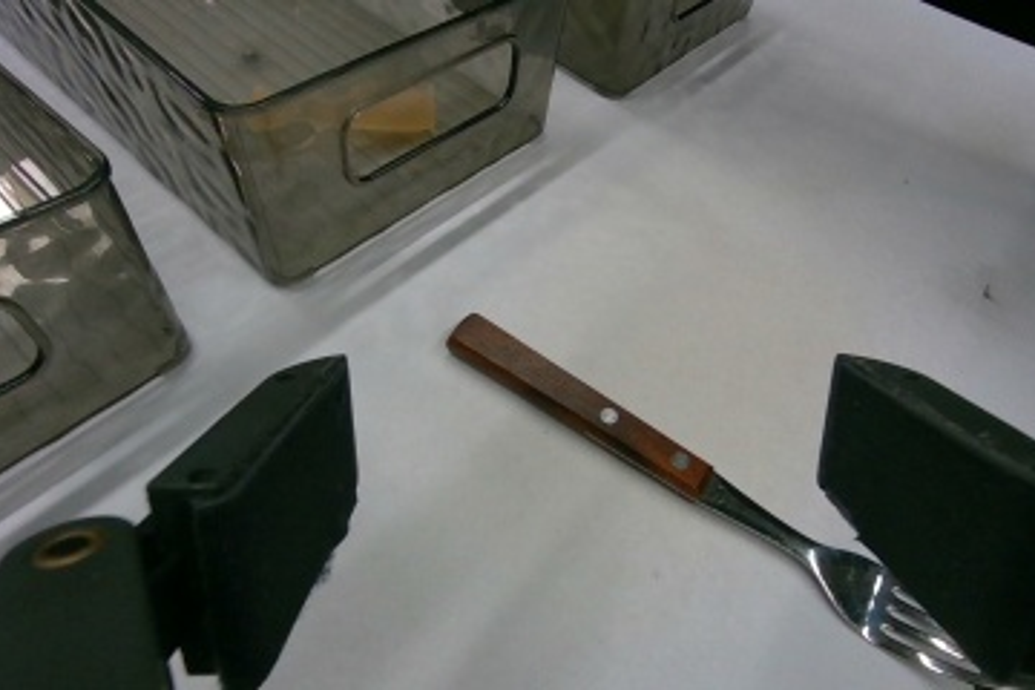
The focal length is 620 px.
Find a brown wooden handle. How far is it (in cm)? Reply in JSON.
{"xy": [484, 343], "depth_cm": 21.2}
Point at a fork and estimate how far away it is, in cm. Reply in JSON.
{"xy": [878, 608], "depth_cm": 18.6}
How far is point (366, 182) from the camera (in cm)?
21.9
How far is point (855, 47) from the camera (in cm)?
39.1
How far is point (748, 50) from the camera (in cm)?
36.9
